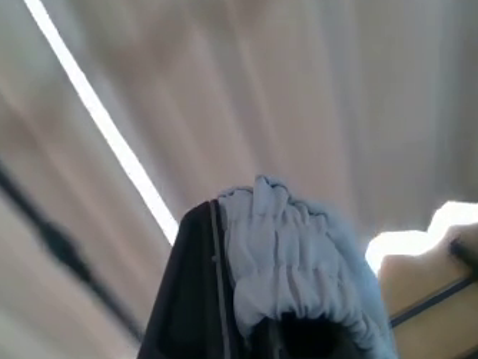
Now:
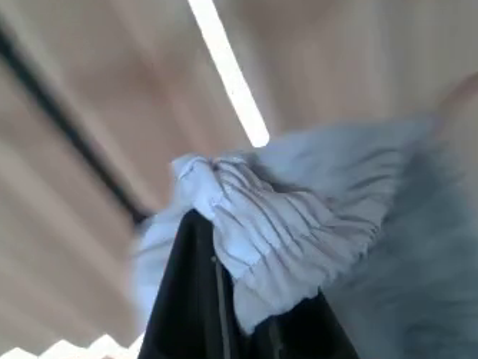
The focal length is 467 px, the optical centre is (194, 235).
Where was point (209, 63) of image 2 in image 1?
[82, 110]
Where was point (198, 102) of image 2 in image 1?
[76, 148]
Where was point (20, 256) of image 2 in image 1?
out of view
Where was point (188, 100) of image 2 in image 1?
[67, 149]
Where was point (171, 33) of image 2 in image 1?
[42, 87]
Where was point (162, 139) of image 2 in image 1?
[47, 190]
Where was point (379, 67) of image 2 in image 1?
[225, 99]
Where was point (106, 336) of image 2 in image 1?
out of view
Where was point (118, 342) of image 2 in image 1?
out of view
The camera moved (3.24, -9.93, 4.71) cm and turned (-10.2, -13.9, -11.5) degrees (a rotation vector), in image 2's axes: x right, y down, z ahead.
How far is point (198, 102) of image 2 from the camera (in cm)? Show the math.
In image 1: (76, 148)
Lens distortion: small
With the camera's turn undone = (76, 148) rotated by (10.2, 13.9, 11.5) degrees = (217, 50)
Disparity in y = 50 − 102 = -52 px
Pixels from centre = 50 − 235 = -185 px
Depth = (focal length × move down − pixels from centre × move ahead) ÷ disparity = (467 × (-9.93) − (-185) × 4.71) ÷ (-52) = (-4637.31 − (-871.35)) ÷ (-52) = -3765.96 ÷ (-52) = 72.4 cm
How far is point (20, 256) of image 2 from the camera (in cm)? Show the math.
In image 1: out of view, so can't triangulate
Estimated depth ≈ 107.4 cm
